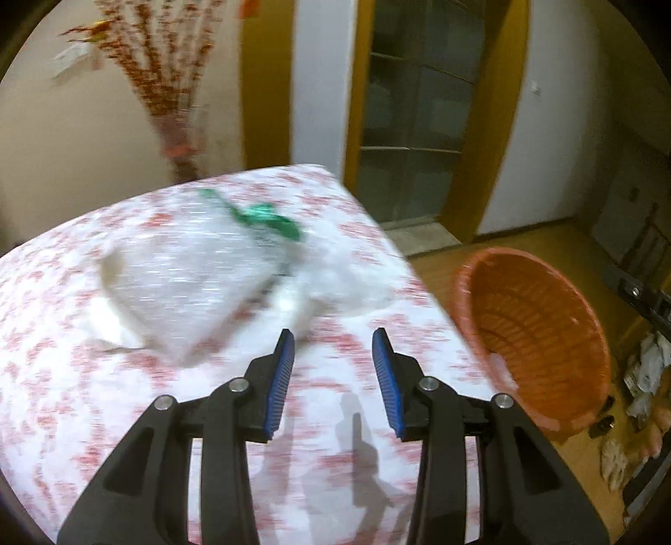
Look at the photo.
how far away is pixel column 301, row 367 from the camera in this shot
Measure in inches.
7.1 in
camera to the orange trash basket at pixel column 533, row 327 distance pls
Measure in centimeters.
35.1 cm
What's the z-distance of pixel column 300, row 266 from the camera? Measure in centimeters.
26.1 cm
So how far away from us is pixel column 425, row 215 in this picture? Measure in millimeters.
1720 mm
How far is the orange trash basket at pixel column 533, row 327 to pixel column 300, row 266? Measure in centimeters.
41.3 cm
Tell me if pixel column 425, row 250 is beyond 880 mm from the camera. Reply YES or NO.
YES
